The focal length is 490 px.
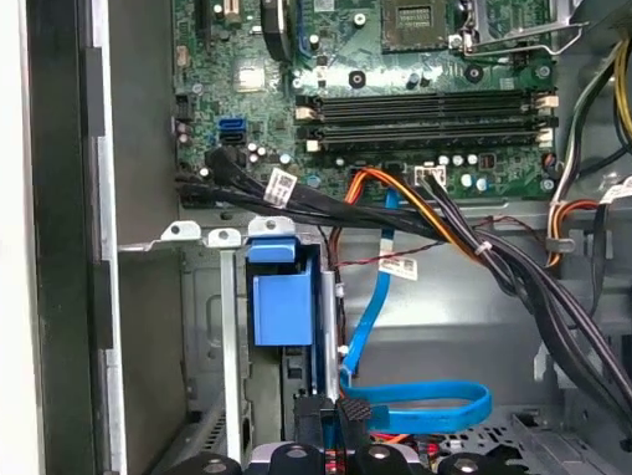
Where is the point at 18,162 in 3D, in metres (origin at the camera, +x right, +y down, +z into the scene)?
(-0.216, -0.054, 0.347)

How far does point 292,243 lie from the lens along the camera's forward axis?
0.18 metres

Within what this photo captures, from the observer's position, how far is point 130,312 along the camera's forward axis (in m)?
0.24

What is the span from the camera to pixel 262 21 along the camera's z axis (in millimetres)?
256

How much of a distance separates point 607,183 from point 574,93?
63 mm

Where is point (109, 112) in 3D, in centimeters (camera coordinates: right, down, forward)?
(-7.4, -4.5, 17.4)

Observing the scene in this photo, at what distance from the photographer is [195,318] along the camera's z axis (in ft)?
1.11

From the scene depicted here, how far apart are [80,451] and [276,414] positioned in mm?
71

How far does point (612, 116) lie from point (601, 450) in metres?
0.21

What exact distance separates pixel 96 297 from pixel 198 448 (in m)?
0.14

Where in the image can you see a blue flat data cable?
[426, 405]

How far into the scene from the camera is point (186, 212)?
32.8cm

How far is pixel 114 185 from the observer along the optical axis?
175 mm

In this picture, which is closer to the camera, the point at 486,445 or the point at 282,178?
the point at 282,178

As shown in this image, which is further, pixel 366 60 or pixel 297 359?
pixel 366 60

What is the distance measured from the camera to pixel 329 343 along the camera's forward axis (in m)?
0.19

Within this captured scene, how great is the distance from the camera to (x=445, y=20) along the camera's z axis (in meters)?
0.32

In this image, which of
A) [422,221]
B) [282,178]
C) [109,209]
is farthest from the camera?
[422,221]
